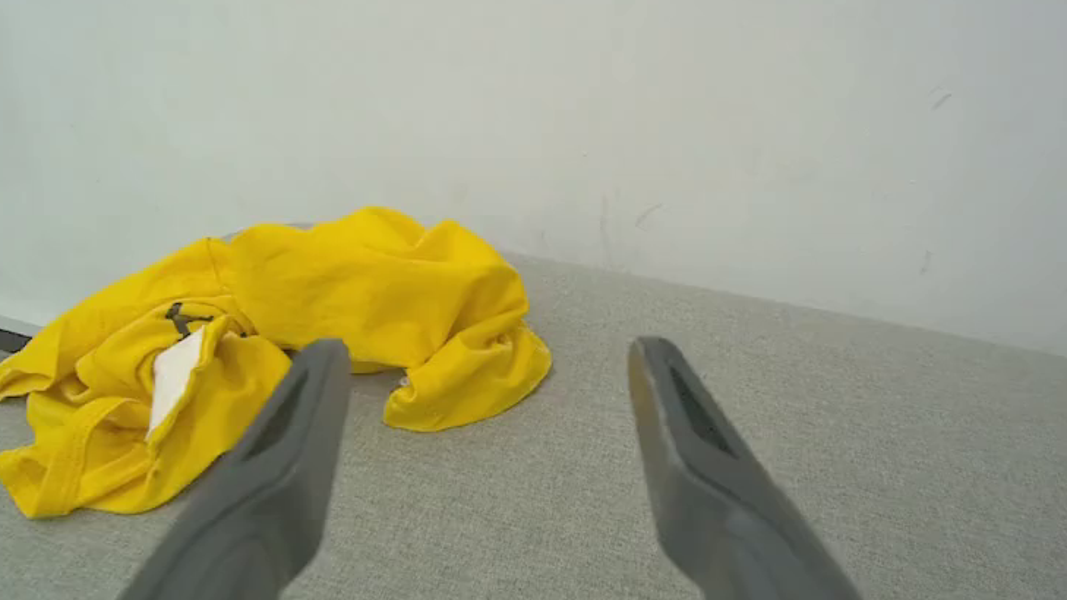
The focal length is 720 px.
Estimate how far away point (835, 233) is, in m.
0.573
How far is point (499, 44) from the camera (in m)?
0.590
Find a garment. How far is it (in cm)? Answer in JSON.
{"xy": [378, 283], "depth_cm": 32.4}
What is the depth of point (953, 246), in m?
0.548
